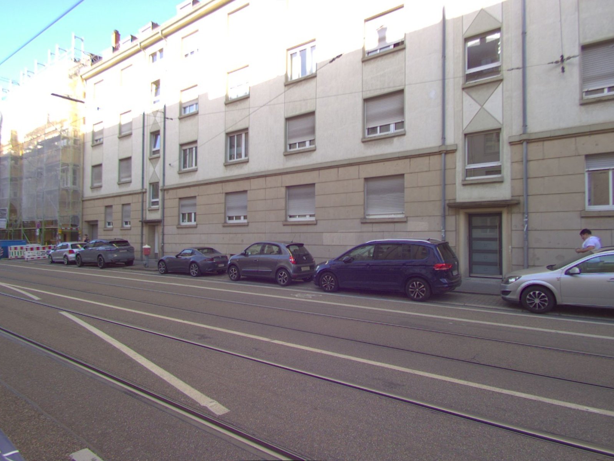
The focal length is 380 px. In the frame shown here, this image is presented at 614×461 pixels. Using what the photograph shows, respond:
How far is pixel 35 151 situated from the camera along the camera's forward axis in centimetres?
3152

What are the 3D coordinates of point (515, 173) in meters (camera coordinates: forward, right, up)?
(12.80, 6.71, 1.78)

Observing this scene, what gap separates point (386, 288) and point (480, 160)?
894 cm

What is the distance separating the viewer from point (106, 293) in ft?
34.5

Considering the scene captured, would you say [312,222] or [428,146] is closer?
[428,146]

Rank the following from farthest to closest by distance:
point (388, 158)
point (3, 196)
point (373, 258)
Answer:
point (3, 196) → point (388, 158) → point (373, 258)

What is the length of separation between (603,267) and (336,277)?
6.55 metres

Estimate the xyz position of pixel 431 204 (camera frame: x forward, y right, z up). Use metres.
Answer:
(14.29, 4.52, 0.91)

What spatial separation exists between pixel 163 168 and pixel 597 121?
69.7ft

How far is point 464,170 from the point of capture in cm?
1368

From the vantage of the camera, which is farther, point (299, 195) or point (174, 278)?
point (299, 195)

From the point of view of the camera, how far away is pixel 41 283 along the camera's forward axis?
42.2 ft

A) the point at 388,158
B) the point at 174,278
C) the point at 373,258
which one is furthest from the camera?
the point at 174,278

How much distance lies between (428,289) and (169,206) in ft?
58.8

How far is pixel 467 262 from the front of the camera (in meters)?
13.7

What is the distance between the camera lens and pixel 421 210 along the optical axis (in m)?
14.5

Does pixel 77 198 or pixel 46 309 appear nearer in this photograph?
pixel 46 309

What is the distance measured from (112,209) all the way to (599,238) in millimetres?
27700

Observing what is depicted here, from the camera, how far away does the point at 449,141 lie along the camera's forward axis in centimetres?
1399

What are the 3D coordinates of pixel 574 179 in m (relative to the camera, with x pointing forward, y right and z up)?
(11.94, 7.95, 1.47)

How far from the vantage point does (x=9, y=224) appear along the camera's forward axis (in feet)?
115

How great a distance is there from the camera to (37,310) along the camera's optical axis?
771 cm

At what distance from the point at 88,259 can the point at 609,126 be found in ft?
78.5
